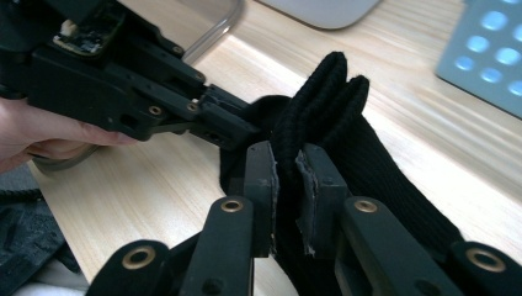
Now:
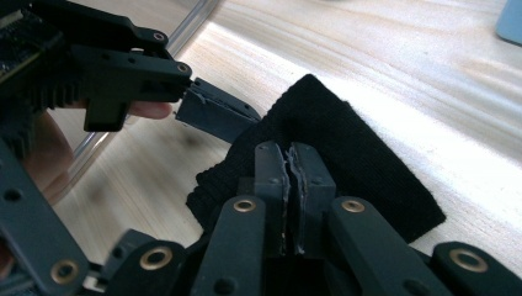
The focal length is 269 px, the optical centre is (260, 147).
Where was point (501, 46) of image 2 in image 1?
[438, 82]
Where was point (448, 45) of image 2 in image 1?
[407, 76]
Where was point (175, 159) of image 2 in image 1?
[196, 138]
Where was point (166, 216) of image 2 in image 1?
[187, 182]
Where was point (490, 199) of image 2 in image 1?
[427, 176]
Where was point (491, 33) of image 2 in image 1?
[433, 73]
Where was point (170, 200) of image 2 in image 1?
[191, 170]
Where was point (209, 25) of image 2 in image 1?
[230, 37]
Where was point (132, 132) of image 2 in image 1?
hidden
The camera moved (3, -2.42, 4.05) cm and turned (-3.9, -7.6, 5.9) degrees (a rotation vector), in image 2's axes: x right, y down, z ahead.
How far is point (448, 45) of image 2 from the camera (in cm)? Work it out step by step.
In image 1: (407, 76)
Lens distortion: small
Corrected for the turn = (407, 76) rotated by (3.9, 7.6, -5.9) degrees = (451, 30)
Shift in y = 30 − 45 = -15 px
Pixels from centre = 30 − 147 = -117 px
Depth = (focal length × move down − pixels from centre × move ahead) ÷ shift = (269 × (-2.42) − (-117) × 4.05) ÷ (-15) = (-650.98 − (-473.85)) ÷ (-15) = -177.13 ÷ (-15) = 11.8 cm
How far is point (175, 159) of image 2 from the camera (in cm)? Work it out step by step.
In image 1: (196, 138)
Lens distortion: small
Corrected for the turn = (196, 138) rotated by (3.9, 7.6, -5.9) degrees = (231, 125)
Shift in x = 231 − 175 = 56 px
Pixels from centre = 231 − 260 = -29 px
Depth = (focal length × move right − pixels from centre × move ahead) ÷ shift = (269 × 3 − (-29) × 4.05) ÷ 56 = (807 − (-117.45)) ÷ 56 = 924.45 ÷ 56 = 16.5 cm
